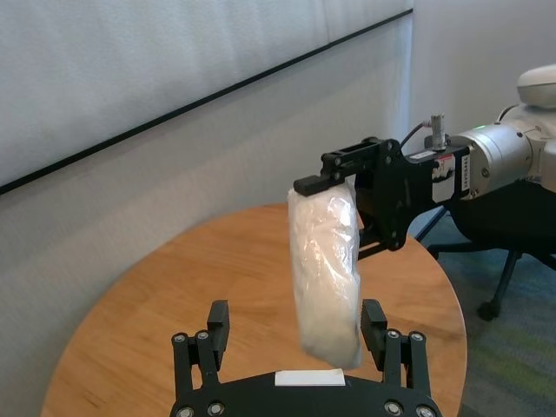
Q: how long is the thing, the sandbag
No need to be exact. Use a full sentence.
A: End to end, the sandbag spans about 10 centimeters.
Q: What width must the gripper clear to close on the sandbag? No need to be exact. Use a full sentence.
A: The real-world width of the sandbag is close to 4 centimeters.
Q: How far is the sandbag from me, looking through this camera? No need to be exact. Use a full sentence.
A: The depth of the sandbag is 19 centimeters.
